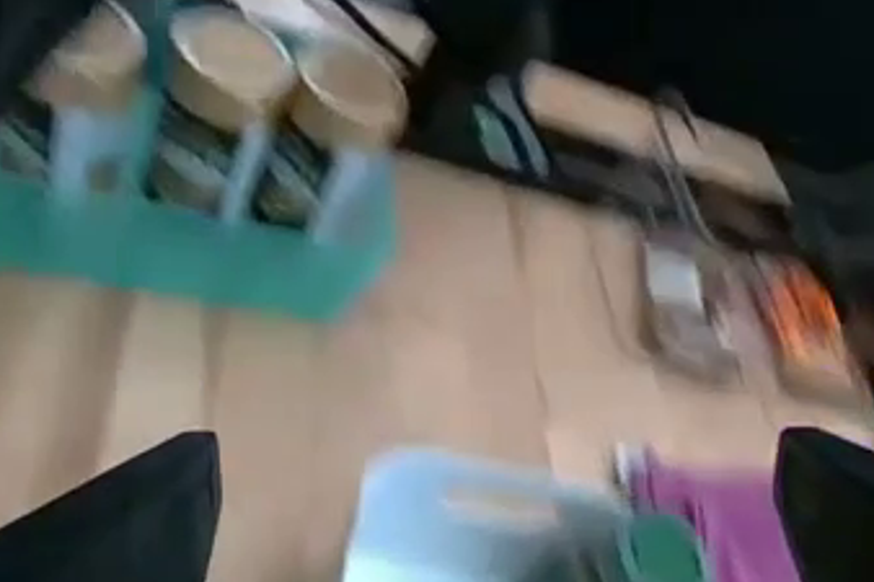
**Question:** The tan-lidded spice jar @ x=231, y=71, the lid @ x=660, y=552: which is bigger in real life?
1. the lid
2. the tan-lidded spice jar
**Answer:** 2

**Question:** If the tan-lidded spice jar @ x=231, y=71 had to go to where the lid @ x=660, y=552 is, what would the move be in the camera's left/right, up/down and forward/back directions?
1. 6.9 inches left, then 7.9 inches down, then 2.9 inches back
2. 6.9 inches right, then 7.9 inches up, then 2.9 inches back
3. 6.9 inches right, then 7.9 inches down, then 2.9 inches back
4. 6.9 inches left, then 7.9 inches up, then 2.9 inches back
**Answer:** 3

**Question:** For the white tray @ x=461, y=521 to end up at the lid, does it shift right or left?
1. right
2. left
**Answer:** 1

